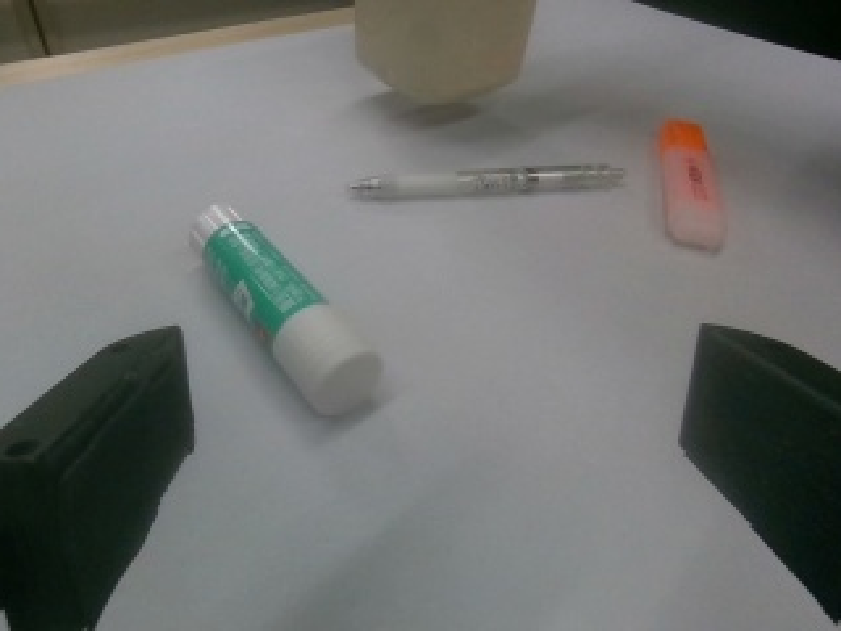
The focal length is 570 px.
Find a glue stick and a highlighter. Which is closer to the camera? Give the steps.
Glue stick: pixel (329, 361), depth ≈ 17.0 cm
Highlighter: pixel (692, 195), depth ≈ 27.6 cm
Depths: 17.0 < 27.6
Closer to the camera: glue stick
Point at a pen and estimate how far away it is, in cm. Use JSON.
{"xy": [563, 177], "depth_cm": 29.3}
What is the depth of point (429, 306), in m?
0.225
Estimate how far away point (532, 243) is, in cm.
26.1
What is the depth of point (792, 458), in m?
0.071
